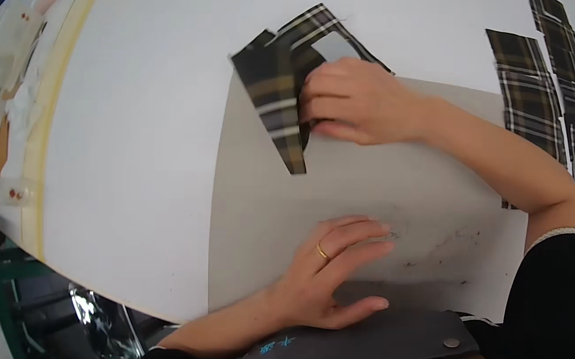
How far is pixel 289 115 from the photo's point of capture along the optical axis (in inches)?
9.96

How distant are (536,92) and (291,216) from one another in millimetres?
455

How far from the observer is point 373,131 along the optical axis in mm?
258

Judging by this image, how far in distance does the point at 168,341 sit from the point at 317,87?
1.184 feet

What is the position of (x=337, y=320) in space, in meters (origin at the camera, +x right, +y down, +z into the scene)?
(0.041, 0.130, 0.225)

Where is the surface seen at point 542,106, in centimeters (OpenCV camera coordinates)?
(42.5, -12.0, 29.9)

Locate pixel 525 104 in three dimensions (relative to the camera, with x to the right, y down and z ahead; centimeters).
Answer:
(37.7, -11.7, 30.3)

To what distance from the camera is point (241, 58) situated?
0.28 m

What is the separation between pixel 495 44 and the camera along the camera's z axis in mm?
323

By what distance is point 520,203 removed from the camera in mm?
229

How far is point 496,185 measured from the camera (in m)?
0.24

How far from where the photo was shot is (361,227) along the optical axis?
22.7 cm

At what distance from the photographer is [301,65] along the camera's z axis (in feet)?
1.02

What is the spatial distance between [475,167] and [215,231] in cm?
32.3

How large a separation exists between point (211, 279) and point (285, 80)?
268 millimetres

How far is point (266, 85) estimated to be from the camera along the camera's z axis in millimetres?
265
